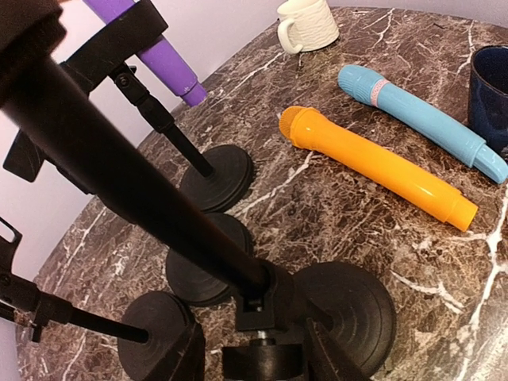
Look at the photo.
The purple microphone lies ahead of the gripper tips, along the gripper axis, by 0.19 metres.
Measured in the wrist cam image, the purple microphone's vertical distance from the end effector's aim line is 0.11 metres up.
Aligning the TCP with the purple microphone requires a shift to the left.
